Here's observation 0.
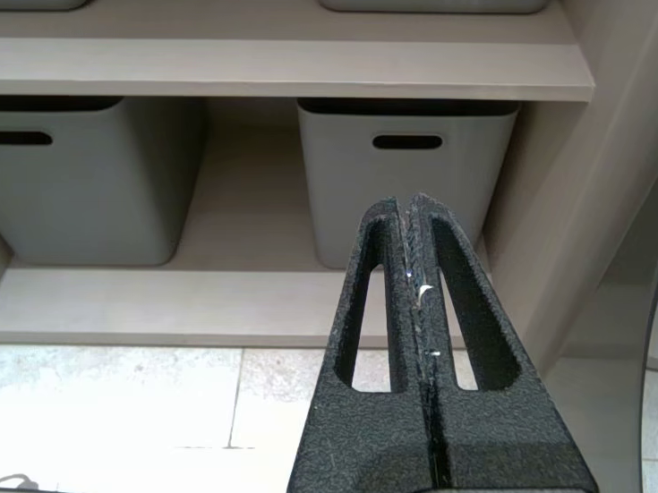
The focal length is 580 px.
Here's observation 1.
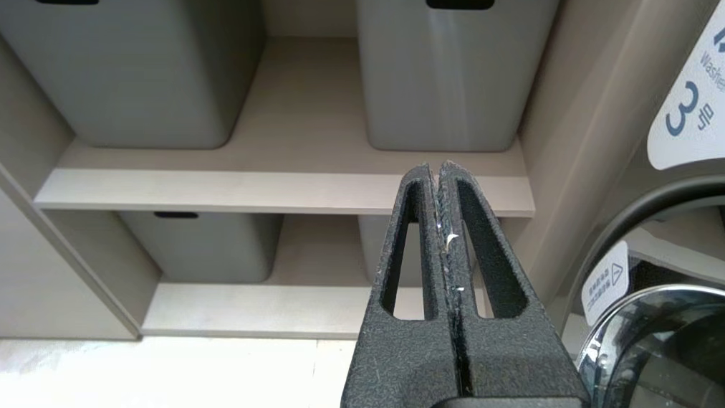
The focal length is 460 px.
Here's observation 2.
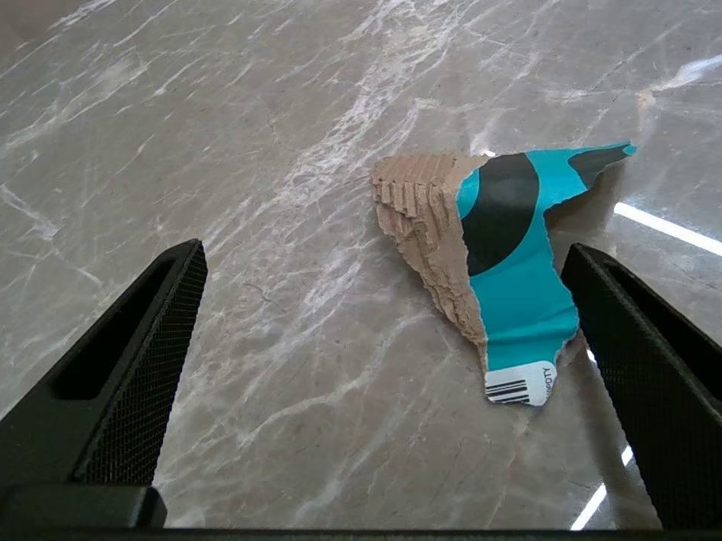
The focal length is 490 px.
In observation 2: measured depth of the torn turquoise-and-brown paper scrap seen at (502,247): 12.2 centimetres
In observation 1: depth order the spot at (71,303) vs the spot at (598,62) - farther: the spot at (71,303)
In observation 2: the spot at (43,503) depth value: 5.4 centimetres
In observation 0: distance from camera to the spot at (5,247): 87.5 centimetres
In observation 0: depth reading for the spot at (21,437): 76.0 centimetres
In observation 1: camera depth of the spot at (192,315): 101.7 centimetres
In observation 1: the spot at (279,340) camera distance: 100.9 centimetres
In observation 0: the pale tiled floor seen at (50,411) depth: 78.3 centimetres
